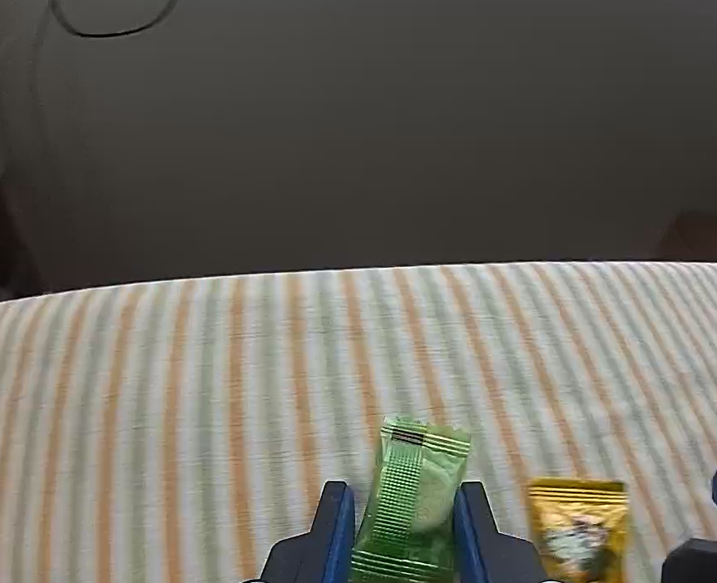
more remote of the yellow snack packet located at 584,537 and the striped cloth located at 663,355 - the striped cloth
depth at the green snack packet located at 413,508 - 0.115 m
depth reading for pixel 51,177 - 0.513 m
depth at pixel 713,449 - 0.139 m
